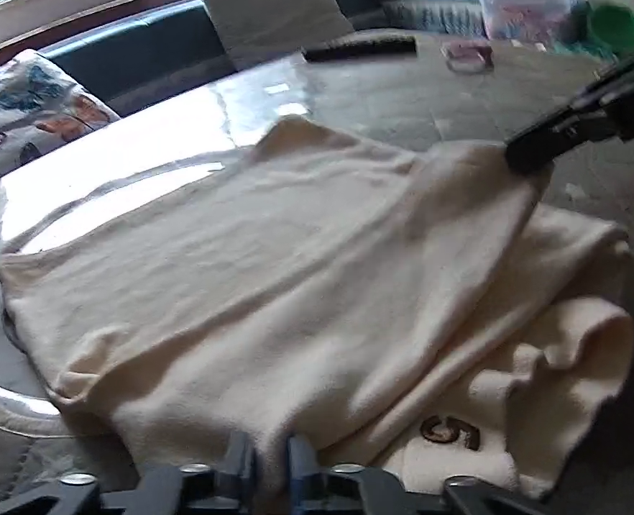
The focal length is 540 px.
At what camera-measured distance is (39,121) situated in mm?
1451

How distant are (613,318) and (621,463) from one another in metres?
0.06

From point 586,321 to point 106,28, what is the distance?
7.203ft

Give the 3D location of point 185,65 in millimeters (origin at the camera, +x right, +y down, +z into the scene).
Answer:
(-509, -779, 2003)

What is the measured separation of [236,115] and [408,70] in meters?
0.22

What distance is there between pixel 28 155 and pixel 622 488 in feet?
5.22

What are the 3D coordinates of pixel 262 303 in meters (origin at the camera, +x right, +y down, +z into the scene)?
(-0.025, 0.021, 0.244)

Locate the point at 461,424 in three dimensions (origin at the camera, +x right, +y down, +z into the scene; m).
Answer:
(0.051, 0.057, 0.177)

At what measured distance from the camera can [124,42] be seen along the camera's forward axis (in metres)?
1.83

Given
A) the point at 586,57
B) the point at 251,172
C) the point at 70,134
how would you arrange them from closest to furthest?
the point at 251,172
the point at 586,57
the point at 70,134

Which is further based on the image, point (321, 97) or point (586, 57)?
point (586, 57)

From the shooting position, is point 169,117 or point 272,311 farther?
point 169,117

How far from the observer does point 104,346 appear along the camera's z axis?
26.1 cm

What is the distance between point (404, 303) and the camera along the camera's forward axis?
227 mm

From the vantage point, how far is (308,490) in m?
0.11

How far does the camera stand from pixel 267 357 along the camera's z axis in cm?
21.1

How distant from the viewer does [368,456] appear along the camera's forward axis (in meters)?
0.17

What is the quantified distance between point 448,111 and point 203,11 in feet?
6.00

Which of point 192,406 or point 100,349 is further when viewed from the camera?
point 100,349

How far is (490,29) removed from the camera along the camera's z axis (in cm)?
199.5

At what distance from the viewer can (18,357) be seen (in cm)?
27.4

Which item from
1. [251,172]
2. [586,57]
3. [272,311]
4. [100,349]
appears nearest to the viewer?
[272,311]

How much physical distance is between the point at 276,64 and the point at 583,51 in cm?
136.8
